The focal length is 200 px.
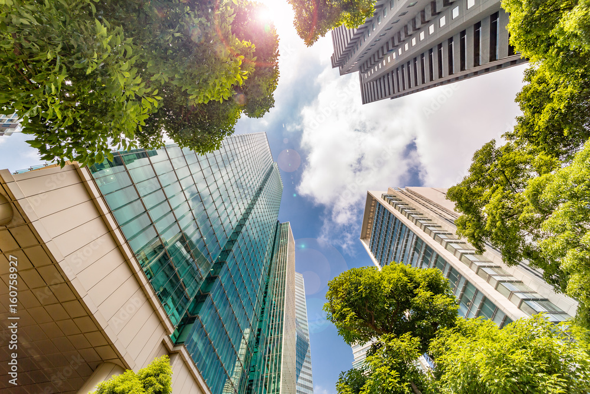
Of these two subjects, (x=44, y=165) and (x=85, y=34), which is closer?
(x=85, y=34)

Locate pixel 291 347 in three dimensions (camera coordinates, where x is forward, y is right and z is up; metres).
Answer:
(38.94, -0.74, -29.16)

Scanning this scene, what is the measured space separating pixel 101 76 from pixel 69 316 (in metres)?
9.07

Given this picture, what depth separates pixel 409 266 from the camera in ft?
33.1

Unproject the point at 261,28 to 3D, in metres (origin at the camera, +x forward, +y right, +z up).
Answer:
(8.48, -1.41, 7.10)

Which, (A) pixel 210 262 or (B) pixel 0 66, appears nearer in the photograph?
(B) pixel 0 66

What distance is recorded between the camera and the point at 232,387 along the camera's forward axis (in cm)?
1797

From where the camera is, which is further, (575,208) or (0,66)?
(575,208)

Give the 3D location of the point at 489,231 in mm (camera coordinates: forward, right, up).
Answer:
(9750, 9435, -1661)

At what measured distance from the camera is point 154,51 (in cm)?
518

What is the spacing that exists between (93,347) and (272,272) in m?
43.2

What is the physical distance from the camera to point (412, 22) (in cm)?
2716

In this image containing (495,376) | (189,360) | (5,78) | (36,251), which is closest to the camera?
(5,78)

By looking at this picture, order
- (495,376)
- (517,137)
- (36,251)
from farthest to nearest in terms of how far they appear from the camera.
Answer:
(517,137), (36,251), (495,376)

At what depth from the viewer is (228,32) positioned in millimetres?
5863

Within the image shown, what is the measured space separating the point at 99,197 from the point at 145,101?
7246 mm

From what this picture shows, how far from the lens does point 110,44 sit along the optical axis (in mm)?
4266

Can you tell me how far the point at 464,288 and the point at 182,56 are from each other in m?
32.2

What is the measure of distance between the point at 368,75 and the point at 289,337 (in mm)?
60606

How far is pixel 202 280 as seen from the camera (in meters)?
15.5

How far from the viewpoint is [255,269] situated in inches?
1265

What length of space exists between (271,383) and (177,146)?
31.6 m

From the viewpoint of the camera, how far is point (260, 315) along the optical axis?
3369 cm
